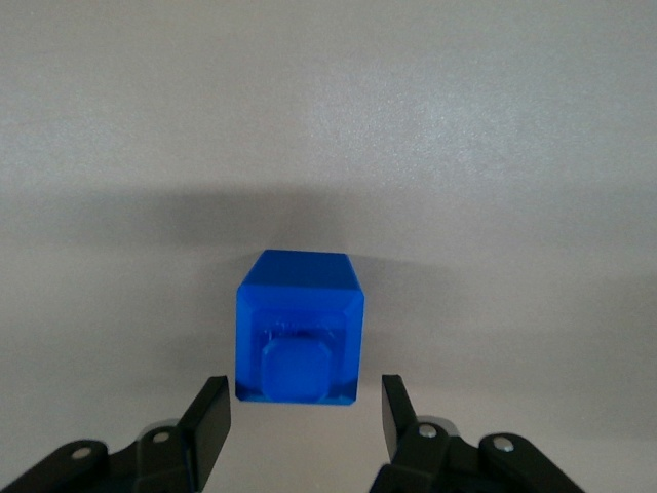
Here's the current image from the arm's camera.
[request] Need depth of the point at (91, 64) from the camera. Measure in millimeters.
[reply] Approximately 189 millimeters.
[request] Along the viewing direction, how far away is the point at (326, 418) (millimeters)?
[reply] Approximately 222 millimeters.
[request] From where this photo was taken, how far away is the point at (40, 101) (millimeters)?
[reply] Approximately 193 millimeters.
